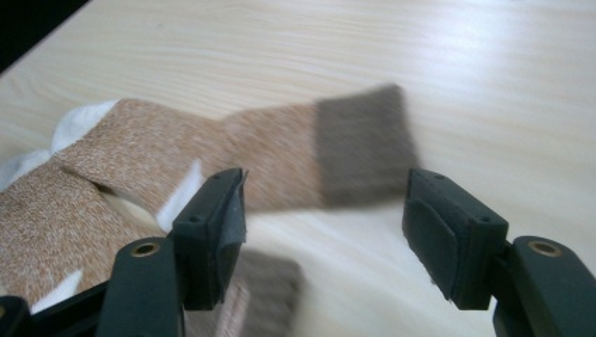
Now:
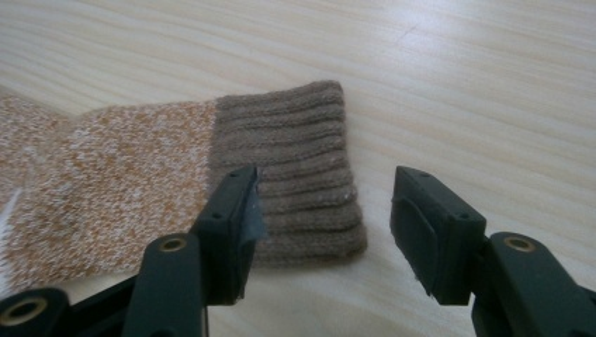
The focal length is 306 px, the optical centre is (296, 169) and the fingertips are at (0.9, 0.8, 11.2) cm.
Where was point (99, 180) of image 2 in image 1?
[246, 153]
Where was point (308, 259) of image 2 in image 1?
[388, 192]
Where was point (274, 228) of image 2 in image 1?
[366, 175]
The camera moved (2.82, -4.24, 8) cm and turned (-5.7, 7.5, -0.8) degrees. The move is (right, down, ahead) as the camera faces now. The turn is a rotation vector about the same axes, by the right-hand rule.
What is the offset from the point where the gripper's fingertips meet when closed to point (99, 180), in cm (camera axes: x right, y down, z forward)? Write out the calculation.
In image 1: (246, 153)
Lens distortion: small
Corrected for the turn = (246, 153) rotated by (5.7, -7.5, 0.8) degrees = (203, 120)
Parallax in x = 203 - 99 = 104 px
Pixels from centre = 203 - 296 = -93 px
Depth = (focal length * move right - pixels from centre * move ahead) / parallax = (306 * 2.82 - (-93) * 8) / 104 = (862.92 - (-744)) / 104 = 1606.92 / 104 = 15.5 cm
Right of the camera = (x - centre x) * depth / focal length = (99 - 296) * 15.5 / 306 = -10.0 cm
Down from the camera = (y - centre y) * depth / focal length = (180 - 169) * 15.5 / 306 = 0.6 cm
From the fingertips = (right, down, depth) - fingertips = (-10.0, 0.6, 15.5) - (0.9, 0.8, 11.2) = (-10.9, -0.2, 4.3) cm
Between the fingers? no
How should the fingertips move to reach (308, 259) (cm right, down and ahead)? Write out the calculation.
In image 1: (388, 192)
Lens distortion: small
Corrected for the turn = (388, 192) rotated by (5.7, -7.5, 0.8) degrees = (345, 162)
Parallax in y = 162 - 259 = -97 px
Pixels from centre = 162 - 169 = -7 px
Depth = (focal length * move down - pixels from centre * move ahead) / parallax = (306 * (-4.24) - (-7) * 8) / (-97) = (-1297.44 - (-56)) / (-97) = -1241.44 / (-97) = 12.8 cm
Right of the camera = (x - centre x) * depth / focal length = (308 - 296) * 12.8 / 306 = 0.5 cm
Down from the camera = (y - centre y) * depth / focal length = (259 - 169) * 12.8 / 306 = 3.8 cm
From the fingertips = (right, down, depth) - fingertips = (0.5, 3.8, 12.8) - (0.9, 0.8, 11.2) = (-0.4, 3.0, 1.6) cm
Between the fingers? no
